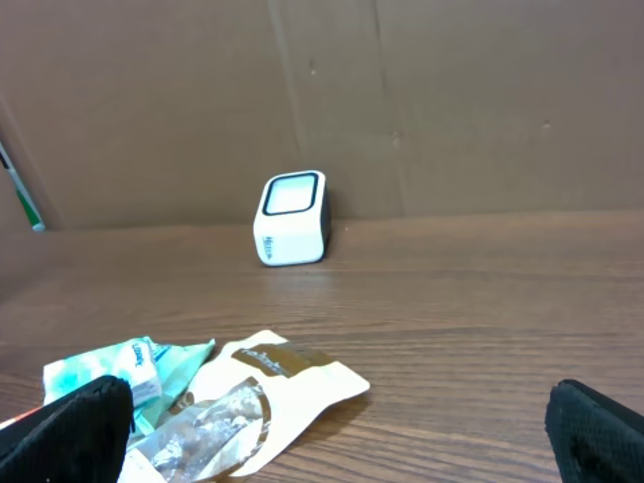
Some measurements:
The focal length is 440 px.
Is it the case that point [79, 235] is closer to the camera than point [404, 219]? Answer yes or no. No
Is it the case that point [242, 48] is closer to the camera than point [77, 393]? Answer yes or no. No
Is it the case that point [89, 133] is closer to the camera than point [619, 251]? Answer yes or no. No
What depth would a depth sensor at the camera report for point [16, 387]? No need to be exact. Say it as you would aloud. Eighteen inches
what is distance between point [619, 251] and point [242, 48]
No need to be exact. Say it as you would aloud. Twenty-two inches
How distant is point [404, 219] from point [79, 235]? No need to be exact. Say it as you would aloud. Twenty-five inches
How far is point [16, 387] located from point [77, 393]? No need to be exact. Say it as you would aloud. Eighteen inches
